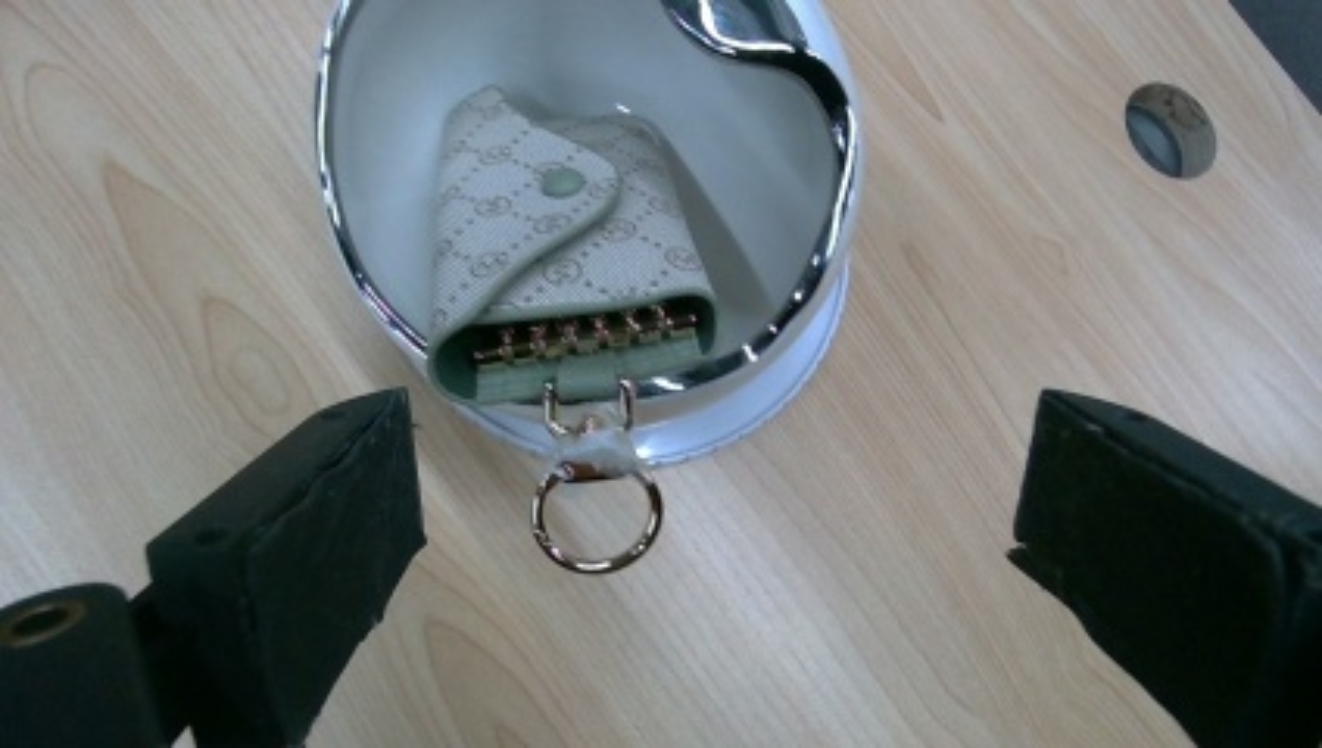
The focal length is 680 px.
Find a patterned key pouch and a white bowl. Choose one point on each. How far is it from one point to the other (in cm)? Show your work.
Patterned key pouch: at (572, 303), depth ≈ 14.1 cm
White bowl: at (612, 54), depth ≈ 19.8 cm
Difference in the image plane ≈ 7.9 cm
Depth difference = 19.8 - 14.1 = 5.7 cm
Total distance = sqrt(difference in the image plane^2 + depth difference^2) = sqrt(7.9^2 + 5.7^2) = 9.7 cm
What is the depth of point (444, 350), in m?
0.14
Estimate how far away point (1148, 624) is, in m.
0.07
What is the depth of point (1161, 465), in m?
0.07
